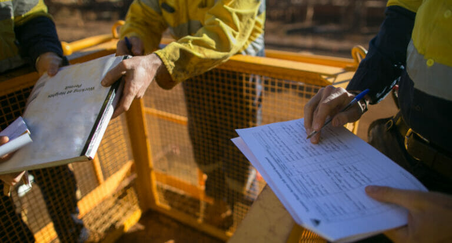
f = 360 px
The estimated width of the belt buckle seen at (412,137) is 2.2 inches.
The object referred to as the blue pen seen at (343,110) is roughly 6.1 inches long.
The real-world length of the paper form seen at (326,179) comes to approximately 11.6 inches.
